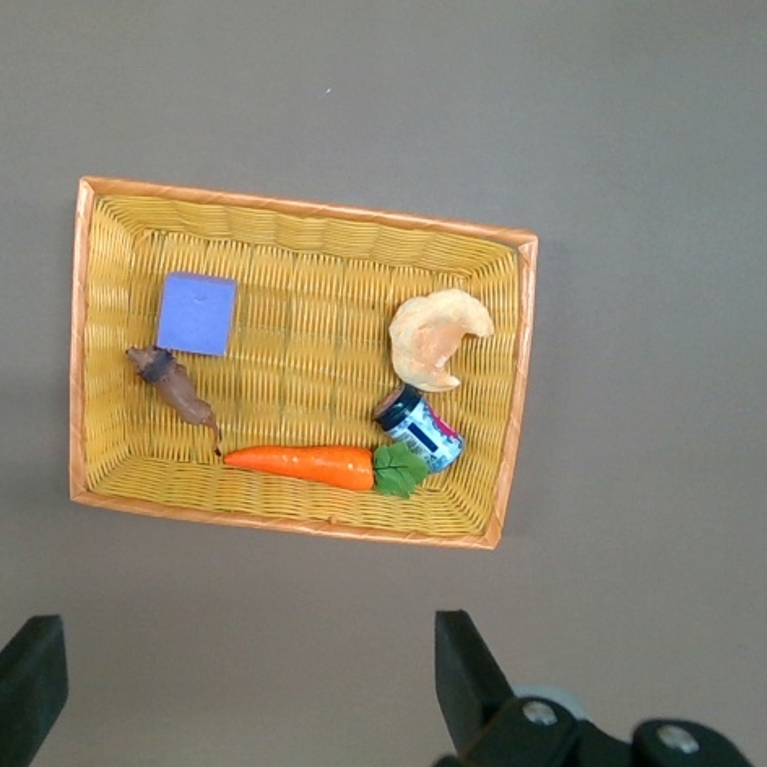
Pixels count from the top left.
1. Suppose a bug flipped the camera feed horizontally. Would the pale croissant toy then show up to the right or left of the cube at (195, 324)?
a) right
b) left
b) left
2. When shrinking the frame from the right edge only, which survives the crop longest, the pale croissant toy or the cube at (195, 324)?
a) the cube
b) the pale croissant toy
a) the cube
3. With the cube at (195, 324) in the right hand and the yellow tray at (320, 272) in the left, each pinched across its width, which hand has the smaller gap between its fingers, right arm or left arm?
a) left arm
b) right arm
b) right arm
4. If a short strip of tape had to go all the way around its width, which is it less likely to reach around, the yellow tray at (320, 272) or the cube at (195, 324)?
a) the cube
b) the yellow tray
b) the yellow tray
